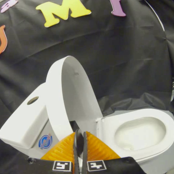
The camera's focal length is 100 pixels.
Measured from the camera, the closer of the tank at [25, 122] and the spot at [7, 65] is the tank at [25, 122].
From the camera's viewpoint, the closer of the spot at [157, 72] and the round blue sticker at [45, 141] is the round blue sticker at [45, 141].
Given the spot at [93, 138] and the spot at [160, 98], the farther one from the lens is the spot at [160, 98].
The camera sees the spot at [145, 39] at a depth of 742 mm.
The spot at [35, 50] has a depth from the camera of 742 mm.
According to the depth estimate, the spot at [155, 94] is 962 mm from the camera.
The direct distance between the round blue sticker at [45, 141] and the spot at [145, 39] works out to 1101 mm.
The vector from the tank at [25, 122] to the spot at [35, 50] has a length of 793 mm.
